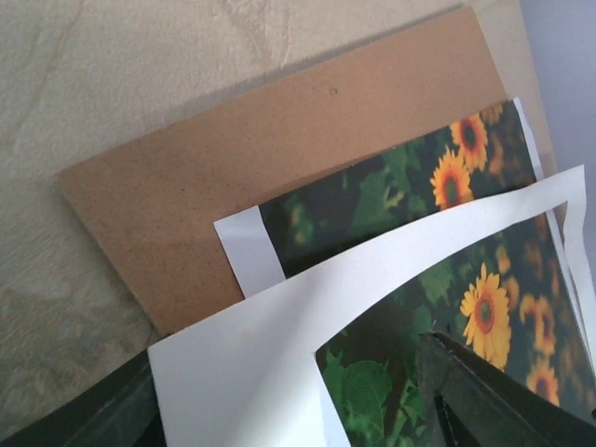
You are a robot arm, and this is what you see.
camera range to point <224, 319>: 96 mm
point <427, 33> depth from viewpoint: 223 mm
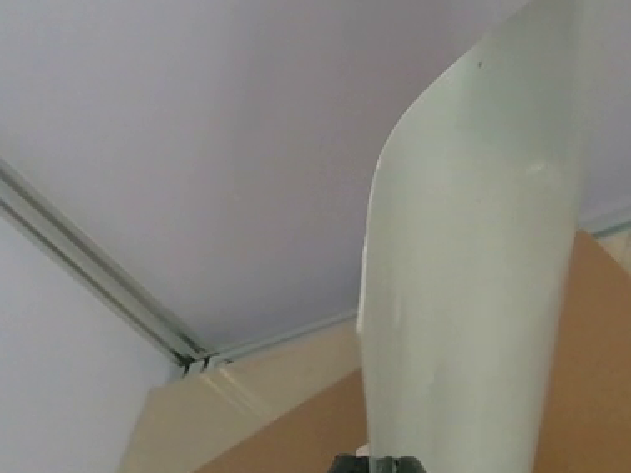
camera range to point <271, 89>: 548 mm
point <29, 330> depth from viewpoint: 638 mm
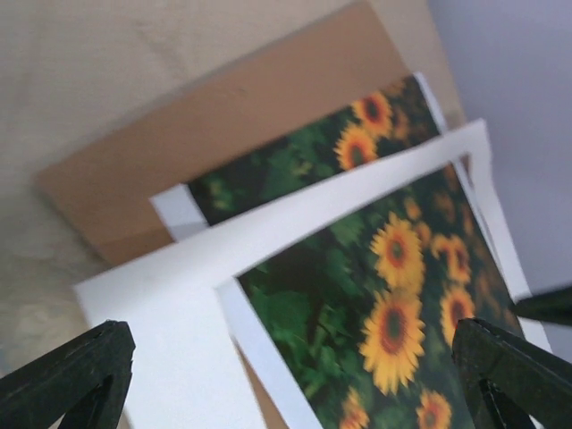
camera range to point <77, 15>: 155 mm
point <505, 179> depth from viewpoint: 447 mm
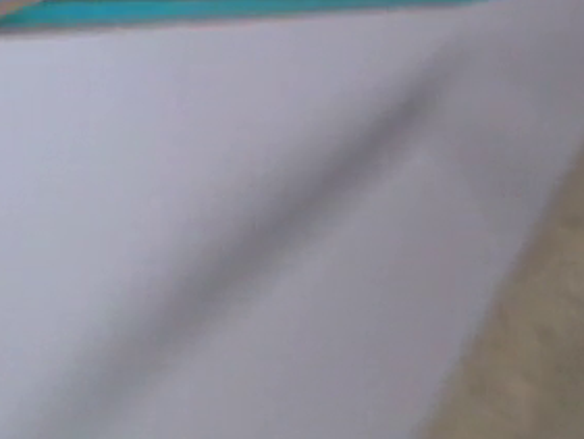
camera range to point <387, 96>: 654 mm
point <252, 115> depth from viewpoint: 590 mm
